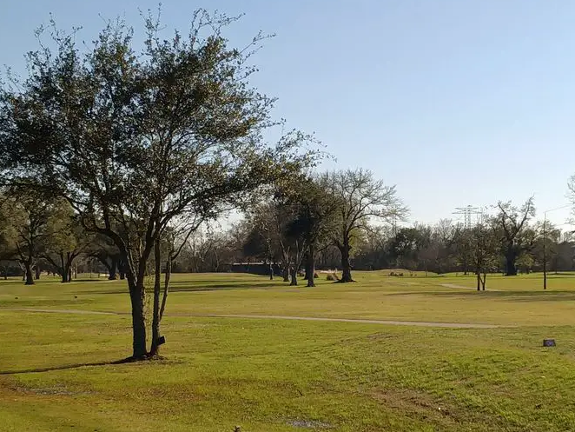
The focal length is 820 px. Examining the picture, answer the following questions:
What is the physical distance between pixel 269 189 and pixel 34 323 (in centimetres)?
1787

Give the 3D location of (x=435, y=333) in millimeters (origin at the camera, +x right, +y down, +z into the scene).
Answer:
(4724, 3740, 26046)

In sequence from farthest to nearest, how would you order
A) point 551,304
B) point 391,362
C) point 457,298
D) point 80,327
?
point 457,298 → point 551,304 → point 80,327 → point 391,362

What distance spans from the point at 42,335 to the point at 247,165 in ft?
45.6

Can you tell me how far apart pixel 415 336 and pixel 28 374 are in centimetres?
1125

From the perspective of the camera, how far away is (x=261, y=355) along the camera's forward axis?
955 inches

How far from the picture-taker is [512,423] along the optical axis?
14577 mm

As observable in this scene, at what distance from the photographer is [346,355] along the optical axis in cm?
2252

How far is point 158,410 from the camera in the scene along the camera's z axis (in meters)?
17.2

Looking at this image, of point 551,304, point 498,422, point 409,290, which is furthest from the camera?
point 409,290

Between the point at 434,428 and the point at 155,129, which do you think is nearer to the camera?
the point at 434,428

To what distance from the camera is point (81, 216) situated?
80.2 ft

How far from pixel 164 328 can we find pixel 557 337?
681 inches

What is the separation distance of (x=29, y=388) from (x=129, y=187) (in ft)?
20.5

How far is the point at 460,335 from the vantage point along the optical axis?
1007 inches

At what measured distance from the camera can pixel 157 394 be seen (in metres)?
19.1

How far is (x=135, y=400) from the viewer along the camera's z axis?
18.5 m

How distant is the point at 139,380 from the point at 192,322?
52.1 feet

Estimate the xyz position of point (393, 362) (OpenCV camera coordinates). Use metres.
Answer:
(2.65, 3.68, 20.50)

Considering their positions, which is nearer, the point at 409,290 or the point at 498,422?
the point at 498,422

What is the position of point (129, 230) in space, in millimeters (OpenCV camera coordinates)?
(-4887, 460, 25665)

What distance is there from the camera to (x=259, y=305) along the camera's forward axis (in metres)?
49.6
